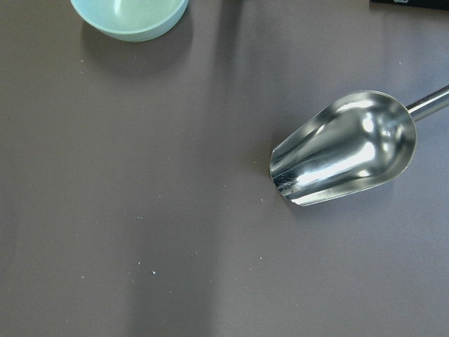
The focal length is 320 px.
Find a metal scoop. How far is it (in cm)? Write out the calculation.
Pixel: (358, 144)
Edges: (348, 95), (377, 184)
Apparent span = sqrt((377 - 348)^2 + (184 - 95)^2) = 94 px
Real span ≈ 9.9 cm
Distance from the camera = focal length * real span / apparent span = 320 * 9.9 / 94 = 33.7 cm
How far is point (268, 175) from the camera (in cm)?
36.5
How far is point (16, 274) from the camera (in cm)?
36.2
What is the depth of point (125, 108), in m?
0.381
